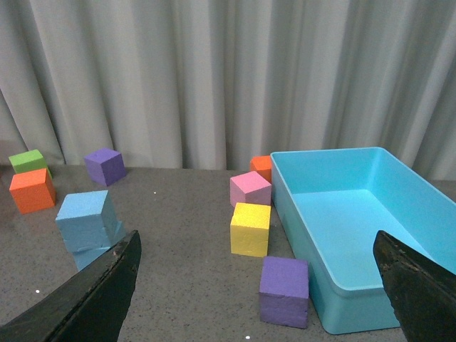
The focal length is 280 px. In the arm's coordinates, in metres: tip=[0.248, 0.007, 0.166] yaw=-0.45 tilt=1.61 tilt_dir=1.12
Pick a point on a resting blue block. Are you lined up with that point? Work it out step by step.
Resting blue block: at (86, 221)
Where the gripper would land if lowered straight down: below the picture
Gap right in the picture ≈ -0.198 m
Gap up in the picture ≈ 0.221 m
Picture right, in the arm's axes = (cos(yaw), sin(yaw)) = (cos(-0.45), sin(-0.45)) = (0.900, -0.435)
Picture up, in the arm's axes = (-sin(yaw), cos(yaw)) = (0.435, 0.900)
Move = gap right · picture right + gap up · picture up = -0.198 · (0.900, -0.435) + 0.221 · (0.435, 0.900) = (-0.082, 0.285) m
Goal = tip + move = (0.248, 0.007) + (-0.082, 0.285) = (0.166, 0.292) m
Distance to move = √((-0.082)² + 0.285²) = 0.297 m
Lined up (within 0.02 m)? 0.297 ≥ 0.02, so no
